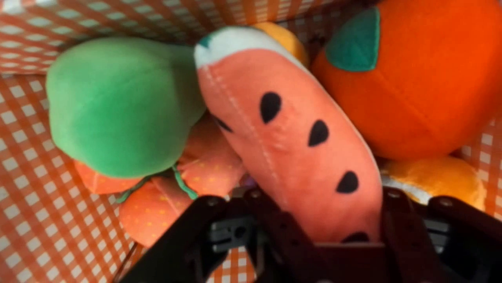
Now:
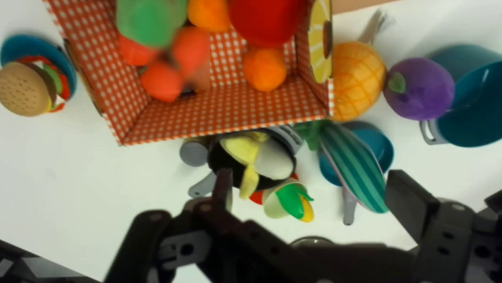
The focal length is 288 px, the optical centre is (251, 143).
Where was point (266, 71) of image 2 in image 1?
hidden
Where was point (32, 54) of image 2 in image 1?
out of view
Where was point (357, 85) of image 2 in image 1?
out of view
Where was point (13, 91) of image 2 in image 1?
out of view
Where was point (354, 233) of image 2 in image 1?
out of view
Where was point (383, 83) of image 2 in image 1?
out of view
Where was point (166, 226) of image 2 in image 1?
on the gripper
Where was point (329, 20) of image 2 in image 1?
out of view
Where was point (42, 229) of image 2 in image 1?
out of view
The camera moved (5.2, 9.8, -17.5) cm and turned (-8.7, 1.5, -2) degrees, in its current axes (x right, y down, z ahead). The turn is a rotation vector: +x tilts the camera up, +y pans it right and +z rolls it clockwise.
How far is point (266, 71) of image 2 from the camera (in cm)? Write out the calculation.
In image 1: hidden, so can't triangulate
Depth ≈ 35.0 cm
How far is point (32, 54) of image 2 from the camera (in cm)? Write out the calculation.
In image 1: out of view, so can't triangulate
Depth ≈ 38.4 cm
